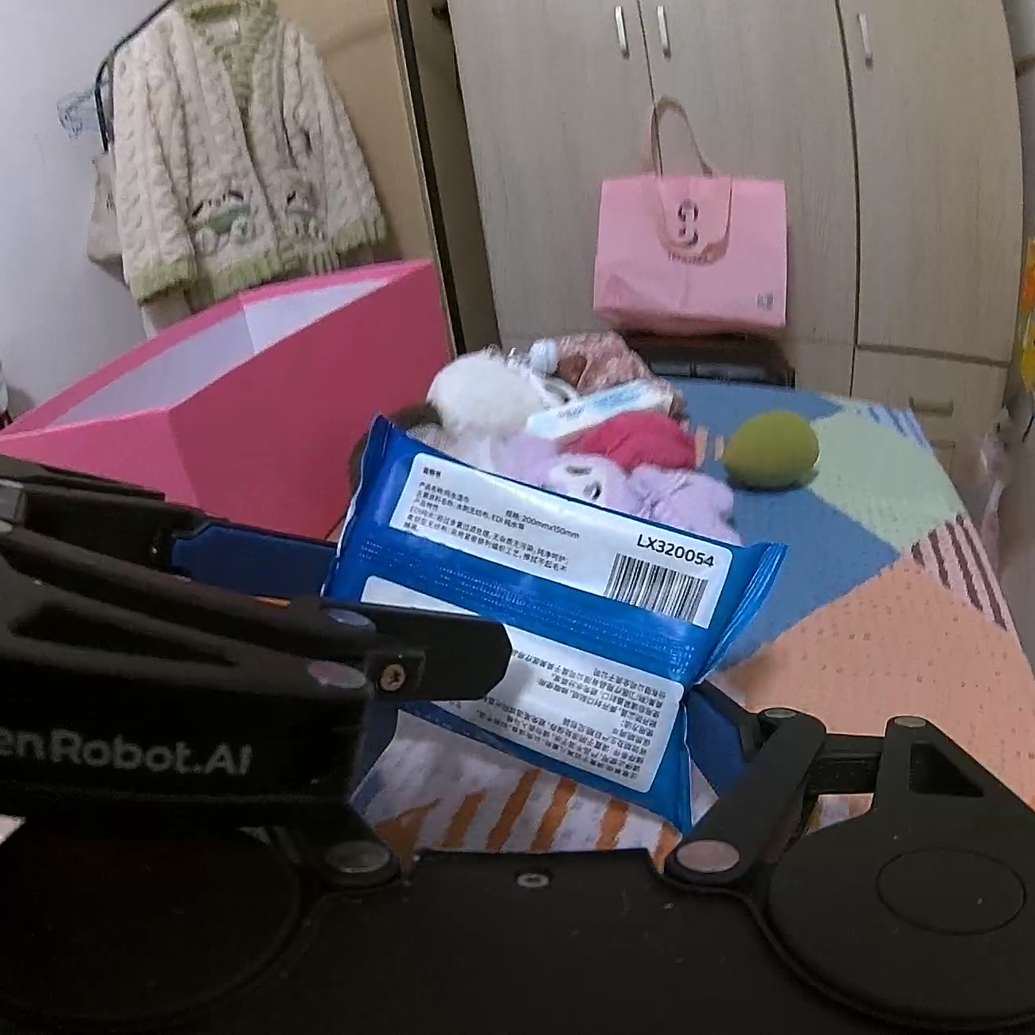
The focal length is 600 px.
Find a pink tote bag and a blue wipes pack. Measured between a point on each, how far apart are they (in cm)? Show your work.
Pink tote bag: at (693, 253), depth ≈ 83.8 cm
Blue wipes pack: at (619, 612), depth ≈ 13.5 cm
Gap across the image ≈ 54.6 cm
Depth gap = 83.8 − 13.5 = 70.3 cm
Distance = √(gap across the image² + depth gap²) = √(54.6² + 70.3²) = 89.0 cm
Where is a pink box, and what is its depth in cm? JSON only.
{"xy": [243, 411], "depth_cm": 24.0}
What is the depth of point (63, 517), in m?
0.10
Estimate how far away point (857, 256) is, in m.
0.84
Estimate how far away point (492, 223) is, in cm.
101.2
